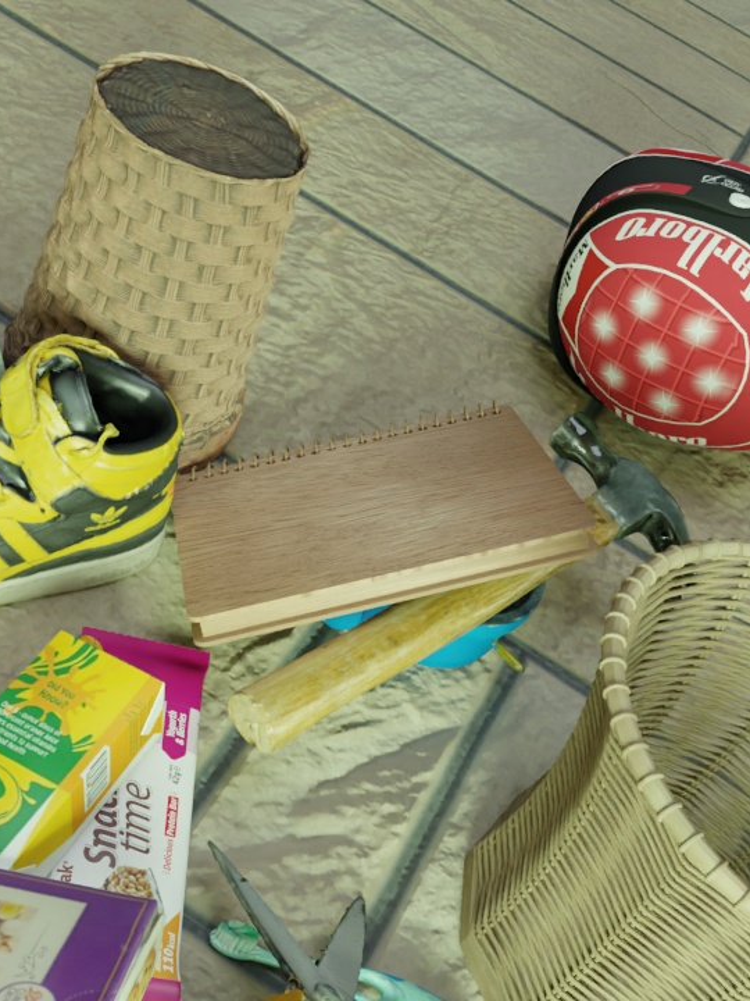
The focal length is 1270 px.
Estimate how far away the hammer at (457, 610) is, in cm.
69.5
